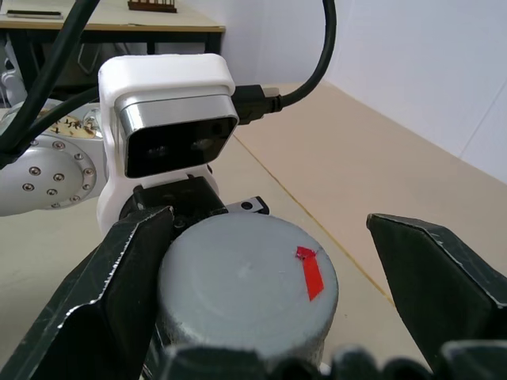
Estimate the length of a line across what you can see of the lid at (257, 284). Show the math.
Real size ≈ 4.6 cm
Edges: (161, 268), (336, 298)
Size in pixels = sqrt((336 - 161)^2 + (298 - 268)^2) = 178 px
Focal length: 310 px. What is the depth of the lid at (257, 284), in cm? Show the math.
Depth = focal length * real size / size in pixels = 310 * 4.6 / 178 = 8.0 cm
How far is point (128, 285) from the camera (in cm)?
6.7
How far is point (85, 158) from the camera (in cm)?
17.7
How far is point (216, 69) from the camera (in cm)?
11.3
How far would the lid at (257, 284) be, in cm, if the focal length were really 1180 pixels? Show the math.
Depth = focal length * real size / size in pixels = 1180 * 4.6 / 178 = 30.5 cm
